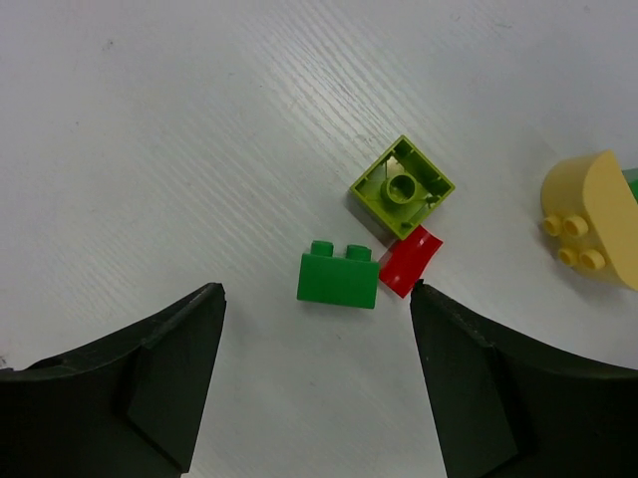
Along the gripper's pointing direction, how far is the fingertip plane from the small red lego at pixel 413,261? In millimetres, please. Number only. 24
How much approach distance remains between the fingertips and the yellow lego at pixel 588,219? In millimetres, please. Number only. 25
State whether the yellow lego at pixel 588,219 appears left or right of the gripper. right
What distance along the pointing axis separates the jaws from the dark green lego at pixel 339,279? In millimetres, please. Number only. 9
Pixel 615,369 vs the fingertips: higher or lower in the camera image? lower
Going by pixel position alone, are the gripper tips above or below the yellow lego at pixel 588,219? below
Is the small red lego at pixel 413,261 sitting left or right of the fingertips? right
